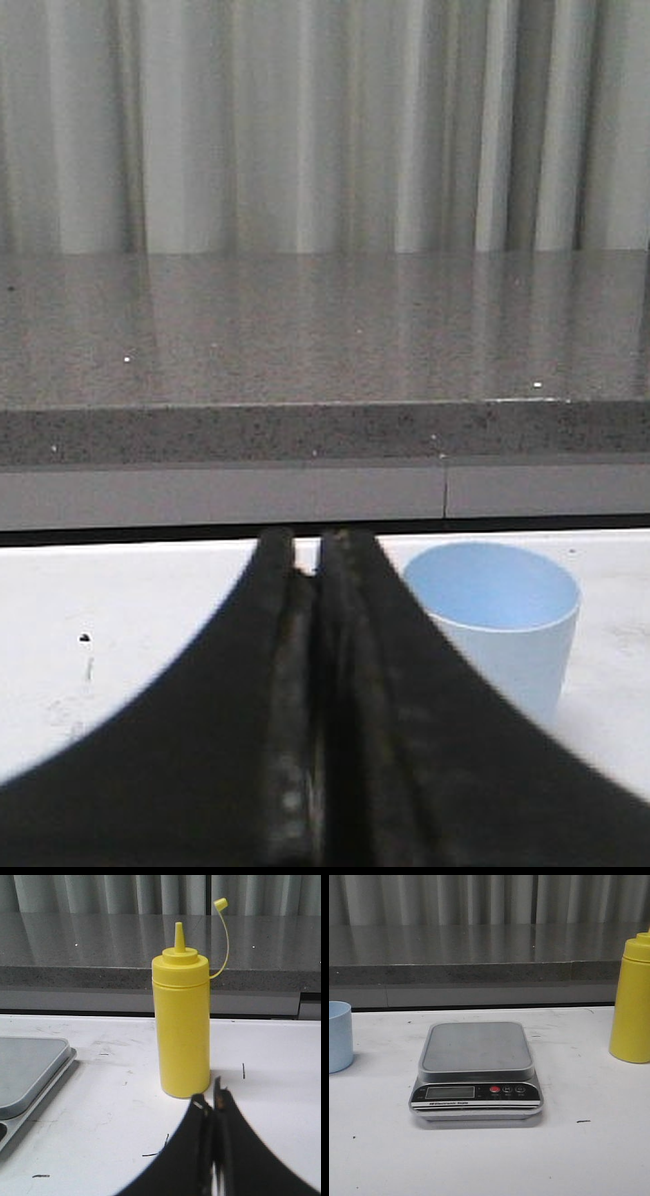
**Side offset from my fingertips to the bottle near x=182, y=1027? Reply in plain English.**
The left/right displacement of the bottle near x=182, y=1027 relative to the tool tip is 3.0 cm left.

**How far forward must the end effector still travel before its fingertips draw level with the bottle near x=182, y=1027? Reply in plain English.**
Along the gripper's pointing direction, the bottle near x=182, y=1027 lies ahead of the fingertips by 23.4 cm.

